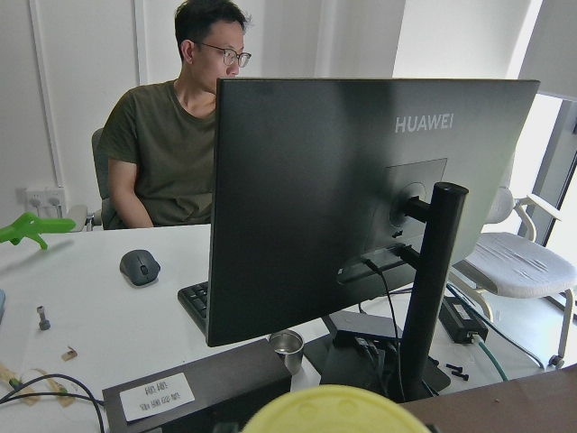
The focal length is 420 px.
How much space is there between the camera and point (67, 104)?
1.96m

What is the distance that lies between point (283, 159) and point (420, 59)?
1.45 metres

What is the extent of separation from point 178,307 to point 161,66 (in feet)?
5.18

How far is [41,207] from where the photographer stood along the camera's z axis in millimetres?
2082

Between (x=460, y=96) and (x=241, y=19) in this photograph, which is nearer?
(x=460, y=96)

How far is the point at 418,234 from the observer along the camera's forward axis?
1.971 feet

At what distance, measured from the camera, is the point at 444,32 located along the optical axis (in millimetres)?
1635

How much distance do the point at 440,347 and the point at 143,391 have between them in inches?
19.27

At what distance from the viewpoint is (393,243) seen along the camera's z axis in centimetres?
58.0

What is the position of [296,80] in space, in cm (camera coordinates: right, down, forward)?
(0.6, -12.6, 39.0)

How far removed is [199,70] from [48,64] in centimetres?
107.2

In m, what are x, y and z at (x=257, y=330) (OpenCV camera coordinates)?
(-0.040, 0.144, 0.521)

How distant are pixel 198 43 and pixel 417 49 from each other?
0.89 m

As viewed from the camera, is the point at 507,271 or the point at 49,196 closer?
the point at 507,271

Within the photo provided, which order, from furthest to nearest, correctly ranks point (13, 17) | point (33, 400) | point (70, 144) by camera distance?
point (70, 144) → point (13, 17) → point (33, 400)

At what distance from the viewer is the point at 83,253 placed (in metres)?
0.91

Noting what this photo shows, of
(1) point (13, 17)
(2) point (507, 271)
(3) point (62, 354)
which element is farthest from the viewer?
(1) point (13, 17)

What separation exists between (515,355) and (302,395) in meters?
0.70

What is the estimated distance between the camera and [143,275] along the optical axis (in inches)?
32.14

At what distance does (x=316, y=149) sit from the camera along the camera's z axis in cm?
43.4

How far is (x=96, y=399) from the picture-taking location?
0.58 meters

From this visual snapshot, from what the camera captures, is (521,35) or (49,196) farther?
(49,196)

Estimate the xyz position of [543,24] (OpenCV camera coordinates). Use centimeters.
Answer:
(105.6, -79.3, 172.6)
